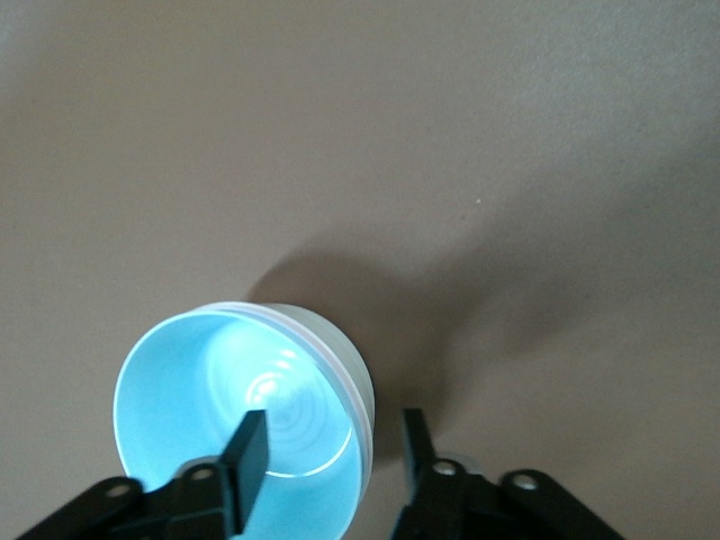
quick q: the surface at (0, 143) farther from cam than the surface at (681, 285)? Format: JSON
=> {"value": true}
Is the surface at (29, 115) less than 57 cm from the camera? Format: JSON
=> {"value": true}
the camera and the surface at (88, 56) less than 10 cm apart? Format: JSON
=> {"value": false}
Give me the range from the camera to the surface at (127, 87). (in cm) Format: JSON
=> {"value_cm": 23.5}
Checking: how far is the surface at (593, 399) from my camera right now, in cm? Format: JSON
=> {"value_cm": 19.9}
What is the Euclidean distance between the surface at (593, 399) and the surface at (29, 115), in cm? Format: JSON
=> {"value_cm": 34.2}
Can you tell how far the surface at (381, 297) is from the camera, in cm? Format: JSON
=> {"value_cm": 21.9}
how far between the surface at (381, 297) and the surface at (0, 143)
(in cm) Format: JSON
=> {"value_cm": 25.1}
